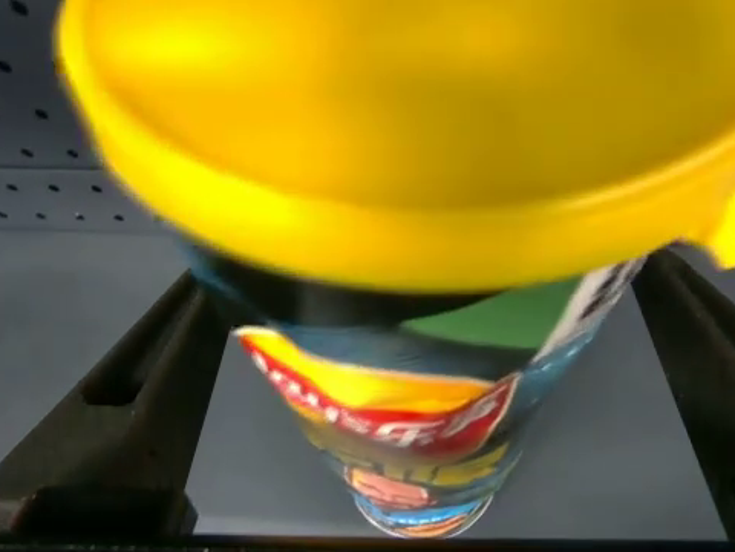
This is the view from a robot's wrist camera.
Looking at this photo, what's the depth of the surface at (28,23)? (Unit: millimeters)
Approx. 226 mm.
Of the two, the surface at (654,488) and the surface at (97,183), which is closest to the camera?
The surface at (654,488).
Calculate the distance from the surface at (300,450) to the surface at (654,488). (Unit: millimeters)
Approx. 159 mm.
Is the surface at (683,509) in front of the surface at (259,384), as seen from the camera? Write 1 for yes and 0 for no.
1
